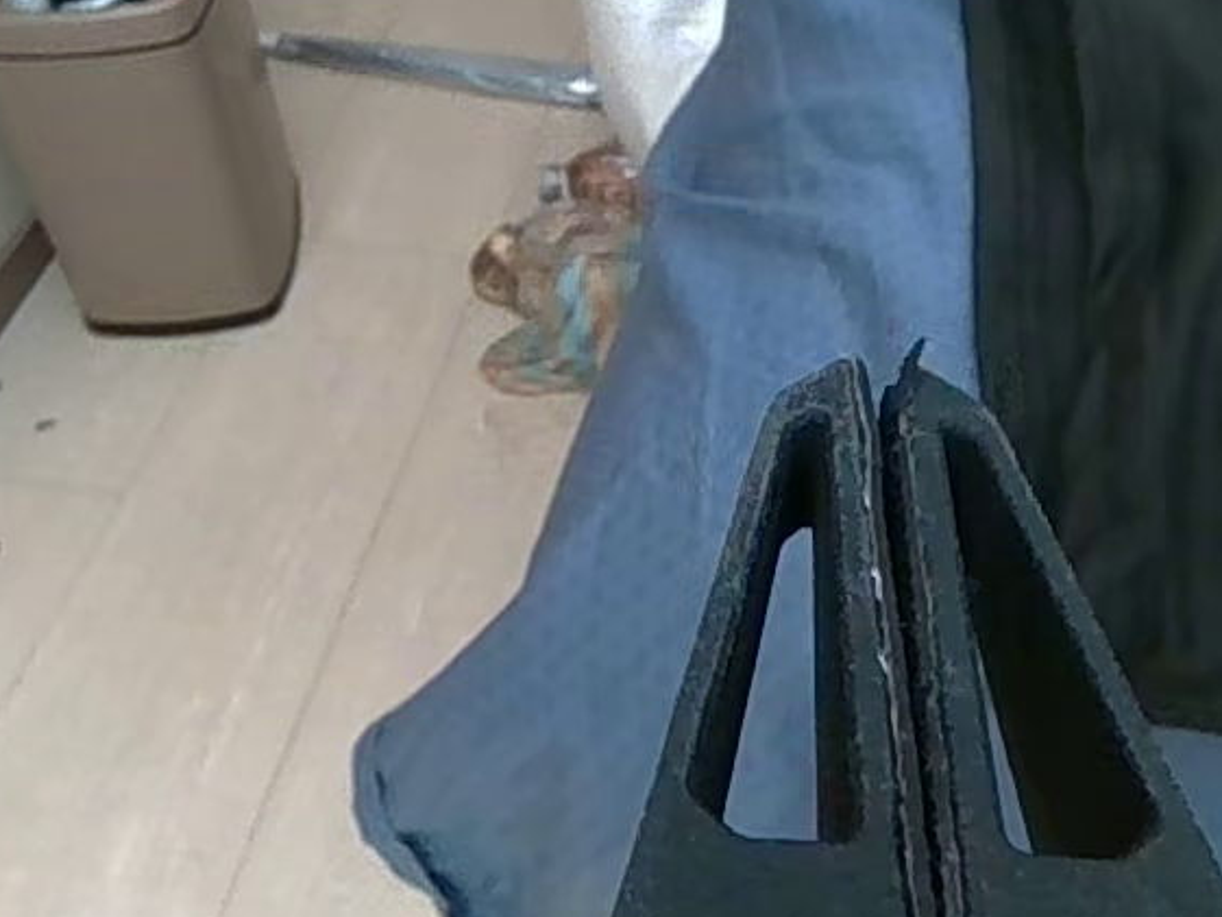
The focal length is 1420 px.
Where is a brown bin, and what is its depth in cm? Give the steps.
Position in the image: (131, 94)
Endpoints: (5, 133), (264, 65)
Size in the image = √((264 − 5)² + (133 − 65)²) = 268 px
True size ≈ 20.7 cm
Depth = focal length × true size / size in the image = 1420 × 20.7 / 268 = 109.7 cm
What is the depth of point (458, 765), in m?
0.38
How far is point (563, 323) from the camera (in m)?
1.22
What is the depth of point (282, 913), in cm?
90.0
